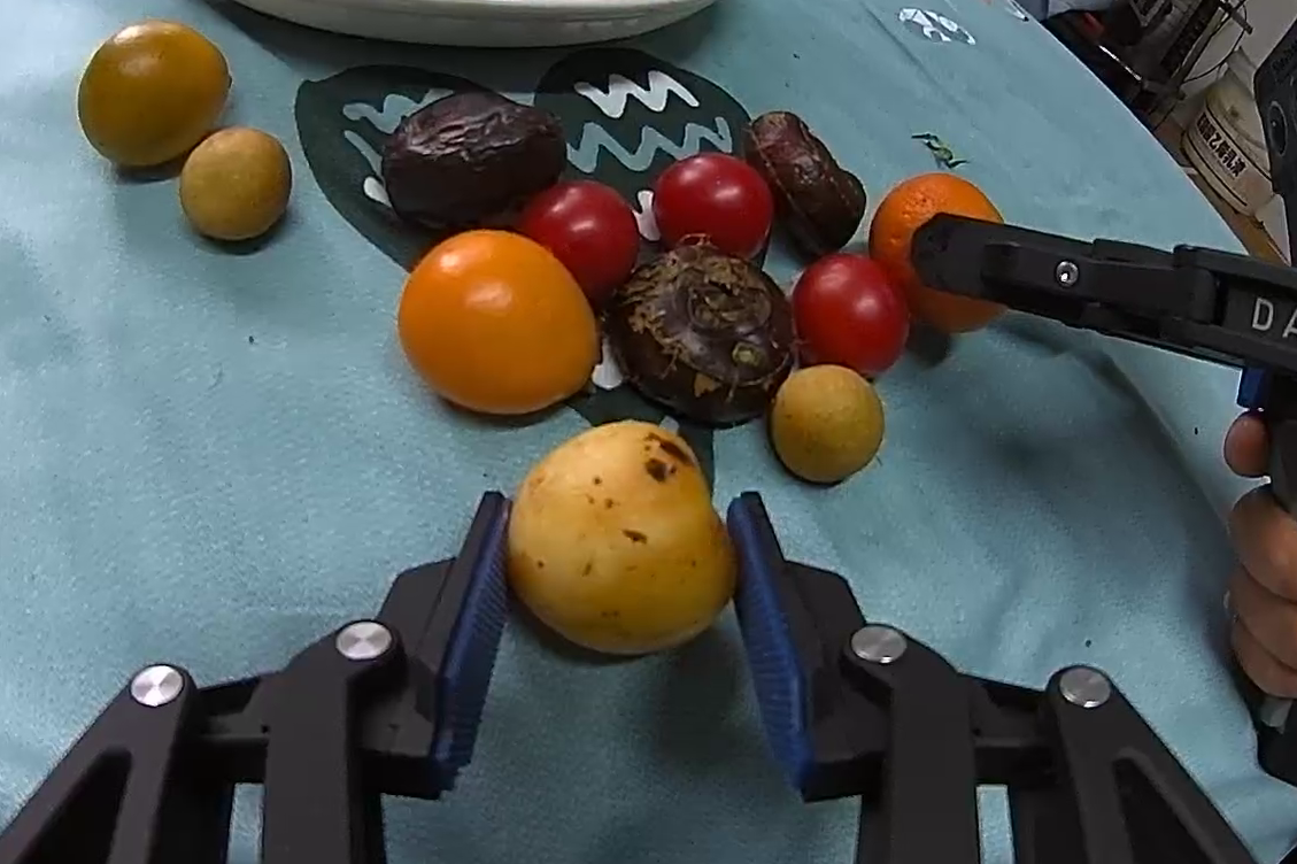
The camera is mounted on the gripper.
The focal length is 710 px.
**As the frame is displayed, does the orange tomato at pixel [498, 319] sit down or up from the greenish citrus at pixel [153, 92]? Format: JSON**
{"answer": "down"}

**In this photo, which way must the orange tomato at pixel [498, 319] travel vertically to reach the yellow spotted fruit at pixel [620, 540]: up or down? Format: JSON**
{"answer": "down"}

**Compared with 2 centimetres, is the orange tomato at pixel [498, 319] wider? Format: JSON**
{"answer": true}

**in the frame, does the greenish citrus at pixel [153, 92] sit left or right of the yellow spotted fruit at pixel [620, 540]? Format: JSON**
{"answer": "left"}

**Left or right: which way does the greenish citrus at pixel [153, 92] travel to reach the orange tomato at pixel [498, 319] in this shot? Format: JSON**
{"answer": "right"}

